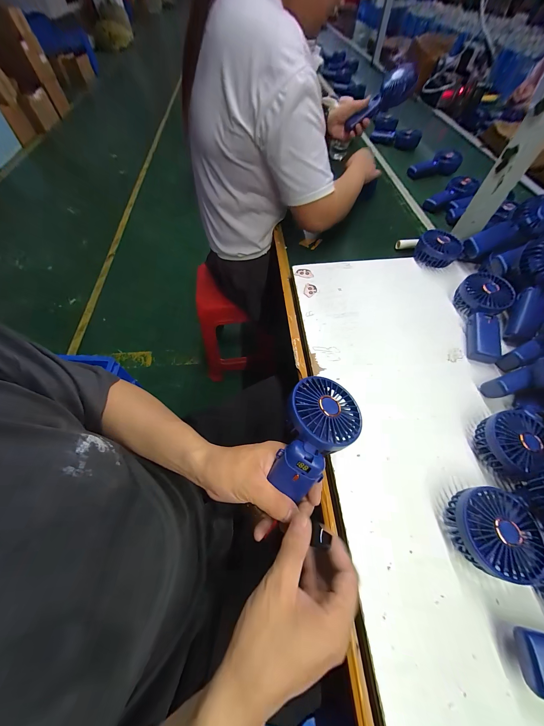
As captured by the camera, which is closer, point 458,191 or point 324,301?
point 324,301

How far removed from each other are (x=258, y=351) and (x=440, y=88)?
1.737 meters

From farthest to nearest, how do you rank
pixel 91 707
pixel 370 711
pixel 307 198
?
1. pixel 307 198
2. pixel 370 711
3. pixel 91 707

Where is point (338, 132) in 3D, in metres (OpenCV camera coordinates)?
(0.203, -0.699, 0.731)

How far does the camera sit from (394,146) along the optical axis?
1.030m

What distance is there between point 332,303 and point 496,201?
393 mm

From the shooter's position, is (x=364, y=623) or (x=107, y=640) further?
(x=364, y=623)

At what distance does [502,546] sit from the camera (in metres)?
0.258

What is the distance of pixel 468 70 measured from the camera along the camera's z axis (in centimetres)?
131.2

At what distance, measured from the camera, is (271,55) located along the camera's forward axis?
0.403 metres

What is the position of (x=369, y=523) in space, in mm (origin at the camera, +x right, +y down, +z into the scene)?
(121, 201, 301)

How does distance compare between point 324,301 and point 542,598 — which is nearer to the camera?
point 542,598

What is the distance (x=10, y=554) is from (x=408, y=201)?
3.415 feet

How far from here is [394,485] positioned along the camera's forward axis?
32.4 centimetres

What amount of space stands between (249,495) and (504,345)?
0.514m

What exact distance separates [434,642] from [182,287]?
113.2 centimetres

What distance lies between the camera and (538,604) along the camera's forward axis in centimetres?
26.4

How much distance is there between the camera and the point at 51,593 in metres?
0.173

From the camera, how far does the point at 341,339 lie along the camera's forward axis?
1.446 ft

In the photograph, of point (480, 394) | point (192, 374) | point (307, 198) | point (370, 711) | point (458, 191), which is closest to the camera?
point (370, 711)

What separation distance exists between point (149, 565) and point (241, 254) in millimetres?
689

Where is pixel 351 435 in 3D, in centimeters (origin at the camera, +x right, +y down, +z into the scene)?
(8.6, 7.9, 26.0)

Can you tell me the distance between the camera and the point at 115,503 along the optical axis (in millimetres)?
246
